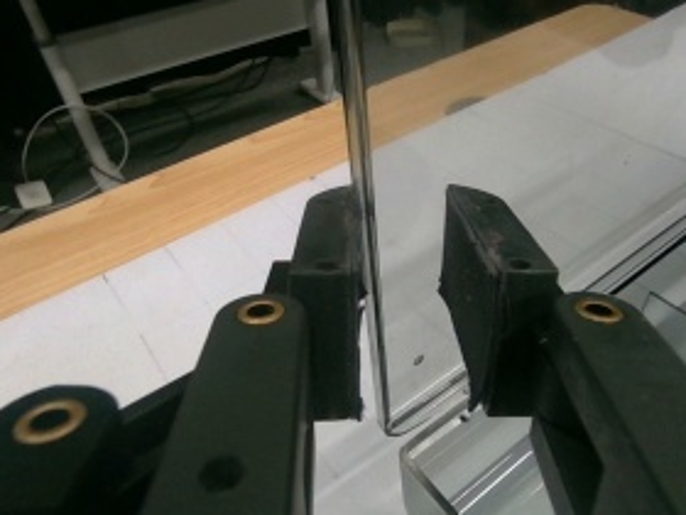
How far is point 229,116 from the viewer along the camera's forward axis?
1.77 m

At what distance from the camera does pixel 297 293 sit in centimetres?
7.5

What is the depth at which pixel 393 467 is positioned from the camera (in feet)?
0.59

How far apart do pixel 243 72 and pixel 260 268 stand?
6.170ft

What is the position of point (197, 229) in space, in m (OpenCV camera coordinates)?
(-0.075, -0.014, 0.280)

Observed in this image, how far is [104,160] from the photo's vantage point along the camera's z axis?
1480 millimetres

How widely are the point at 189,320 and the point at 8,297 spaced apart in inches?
4.51

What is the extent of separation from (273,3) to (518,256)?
1719 mm

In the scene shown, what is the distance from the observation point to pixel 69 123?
1.47 meters

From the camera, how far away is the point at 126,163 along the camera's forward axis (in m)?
1.60

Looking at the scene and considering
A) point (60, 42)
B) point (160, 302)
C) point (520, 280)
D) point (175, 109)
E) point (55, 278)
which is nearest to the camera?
point (520, 280)

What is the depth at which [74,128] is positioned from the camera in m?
1.49

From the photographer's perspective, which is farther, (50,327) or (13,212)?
(13,212)

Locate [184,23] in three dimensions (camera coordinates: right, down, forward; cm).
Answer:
(-43.2, -64.3, 149.8)

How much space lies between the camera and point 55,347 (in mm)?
231

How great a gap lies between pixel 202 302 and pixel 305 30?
1.74 m

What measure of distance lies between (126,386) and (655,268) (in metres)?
0.20

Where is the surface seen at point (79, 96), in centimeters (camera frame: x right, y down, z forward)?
(-66.8, -40.8, 139.8)

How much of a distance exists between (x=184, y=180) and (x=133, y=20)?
4.221ft

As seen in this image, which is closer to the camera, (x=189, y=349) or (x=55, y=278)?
(x=189, y=349)

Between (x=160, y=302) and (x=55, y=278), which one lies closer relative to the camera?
(x=160, y=302)

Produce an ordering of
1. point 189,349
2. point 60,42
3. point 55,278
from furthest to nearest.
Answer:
point 60,42 > point 55,278 > point 189,349

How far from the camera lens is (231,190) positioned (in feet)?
1.10
